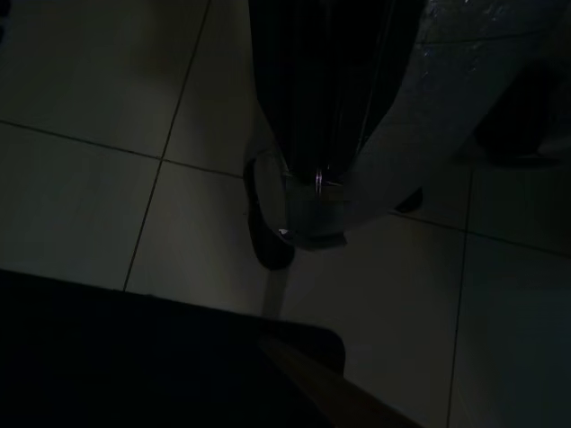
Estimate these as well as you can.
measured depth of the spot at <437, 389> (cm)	62.4
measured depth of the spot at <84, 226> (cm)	58.4
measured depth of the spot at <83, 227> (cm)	58.3
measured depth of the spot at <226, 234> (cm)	61.0
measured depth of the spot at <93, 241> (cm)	58.1
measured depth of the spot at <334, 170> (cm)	8.6
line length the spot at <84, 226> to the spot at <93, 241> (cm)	2.9
